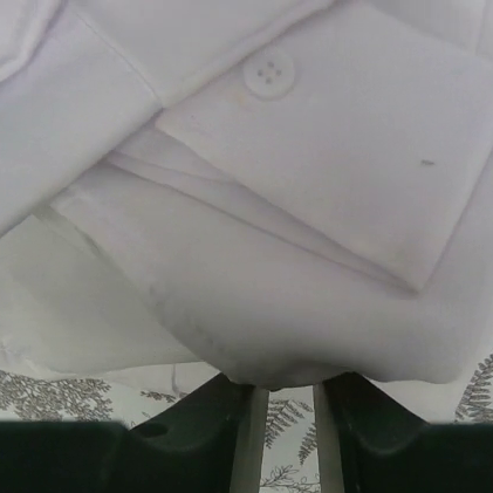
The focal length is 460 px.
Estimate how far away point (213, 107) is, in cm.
11.4
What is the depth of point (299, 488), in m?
0.231
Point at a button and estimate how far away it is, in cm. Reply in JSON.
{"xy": [268, 69], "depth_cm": 10.7}
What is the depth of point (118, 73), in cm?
10.8
